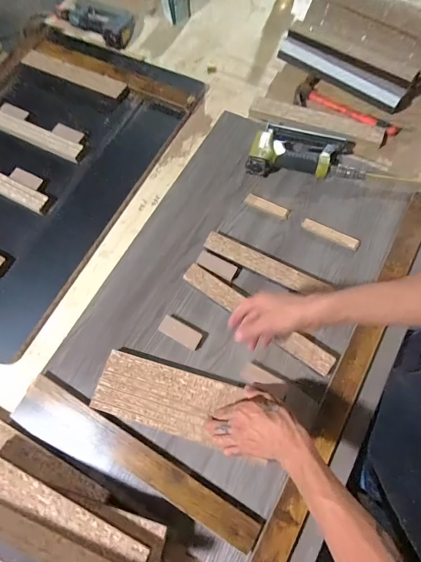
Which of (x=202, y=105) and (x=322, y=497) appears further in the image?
(x=202, y=105)

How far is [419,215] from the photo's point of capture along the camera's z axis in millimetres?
638

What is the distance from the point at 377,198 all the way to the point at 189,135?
454 millimetres

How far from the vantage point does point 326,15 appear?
0.786m

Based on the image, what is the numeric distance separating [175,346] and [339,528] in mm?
360

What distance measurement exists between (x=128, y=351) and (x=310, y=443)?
34.6cm

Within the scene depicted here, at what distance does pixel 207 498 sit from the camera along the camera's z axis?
20.28 inches

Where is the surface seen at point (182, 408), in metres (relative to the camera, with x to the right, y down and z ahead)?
(-0.046, 0.214, 0.555)

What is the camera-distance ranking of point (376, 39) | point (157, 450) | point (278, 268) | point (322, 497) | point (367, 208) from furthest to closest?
point (376, 39), point (367, 208), point (278, 268), point (157, 450), point (322, 497)

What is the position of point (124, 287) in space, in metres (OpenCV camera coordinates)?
(-0.186, 0.014, 0.718)

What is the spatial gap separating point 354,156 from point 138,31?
682 mm

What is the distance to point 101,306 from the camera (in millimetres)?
695

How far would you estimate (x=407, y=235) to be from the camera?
62.0cm

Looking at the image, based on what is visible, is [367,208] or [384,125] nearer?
[367,208]

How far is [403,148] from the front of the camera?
74.7 cm

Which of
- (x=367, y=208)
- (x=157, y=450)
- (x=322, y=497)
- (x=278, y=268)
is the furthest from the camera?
(x=367, y=208)

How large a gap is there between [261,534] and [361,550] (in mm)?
209

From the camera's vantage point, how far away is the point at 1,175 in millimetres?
737

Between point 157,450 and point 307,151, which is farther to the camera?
point 307,151

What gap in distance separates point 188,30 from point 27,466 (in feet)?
3.576

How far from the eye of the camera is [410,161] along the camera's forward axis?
735 mm

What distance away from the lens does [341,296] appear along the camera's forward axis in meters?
0.434

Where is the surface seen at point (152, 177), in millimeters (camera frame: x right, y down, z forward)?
(-135, -241, 769)
